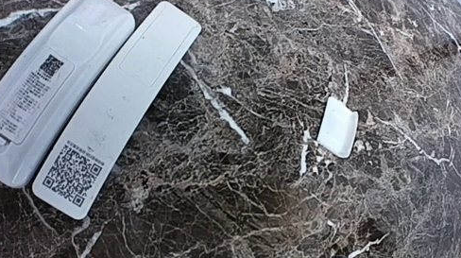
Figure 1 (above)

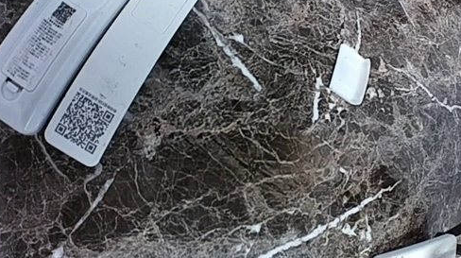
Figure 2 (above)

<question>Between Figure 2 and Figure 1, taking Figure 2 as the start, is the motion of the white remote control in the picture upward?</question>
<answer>no</answer>
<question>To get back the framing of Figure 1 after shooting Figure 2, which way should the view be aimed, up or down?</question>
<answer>up</answer>
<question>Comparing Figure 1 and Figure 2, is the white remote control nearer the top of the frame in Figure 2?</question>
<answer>yes</answer>
